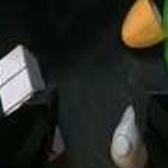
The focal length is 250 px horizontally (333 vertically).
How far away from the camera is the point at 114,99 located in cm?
25.7

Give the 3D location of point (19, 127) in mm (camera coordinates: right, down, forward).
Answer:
(-24, 12, 95)

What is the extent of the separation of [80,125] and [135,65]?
0.243 ft

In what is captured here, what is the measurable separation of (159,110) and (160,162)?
0.021 meters

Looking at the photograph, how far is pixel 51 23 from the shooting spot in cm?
30.0

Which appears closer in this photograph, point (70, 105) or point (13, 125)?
point (13, 125)

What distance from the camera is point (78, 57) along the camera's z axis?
0.279m

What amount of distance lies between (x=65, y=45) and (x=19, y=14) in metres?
0.077

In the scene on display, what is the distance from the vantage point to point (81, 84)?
27.2cm

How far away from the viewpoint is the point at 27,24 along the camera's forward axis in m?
0.311

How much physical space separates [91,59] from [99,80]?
0.067 feet

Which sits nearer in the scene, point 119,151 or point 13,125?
point 13,125

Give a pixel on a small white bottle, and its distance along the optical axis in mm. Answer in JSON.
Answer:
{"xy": [127, 141], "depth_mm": 180}

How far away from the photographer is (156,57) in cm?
25.1

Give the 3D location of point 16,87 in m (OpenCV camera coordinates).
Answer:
(-0.068, 0.003, 0.253)

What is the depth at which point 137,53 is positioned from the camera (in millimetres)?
258

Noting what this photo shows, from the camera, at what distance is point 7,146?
0.083 meters
